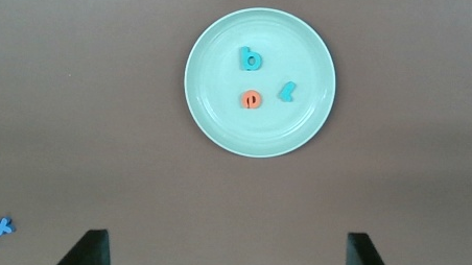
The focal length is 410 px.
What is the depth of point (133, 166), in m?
0.584
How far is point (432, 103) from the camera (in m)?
0.544
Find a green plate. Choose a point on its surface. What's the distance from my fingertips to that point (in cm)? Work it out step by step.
Where the fingertips would meet: pixel (231, 241), depth ≈ 16.4 cm
Green plate: pixel (261, 139), depth ≈ 55.6 cm
Forward = object depth − fingertip depth = 55.6 − 16.4 = 39.2 cm
Right of the fingertips ≈ 1.5 cm
Down from the fingertips ≈ 0.2 cm
Total distance = √(forward² + right² + down²) = √(39.2² + 1.5² + 0.2²) = 39.2 cm
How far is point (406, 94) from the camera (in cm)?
54.5
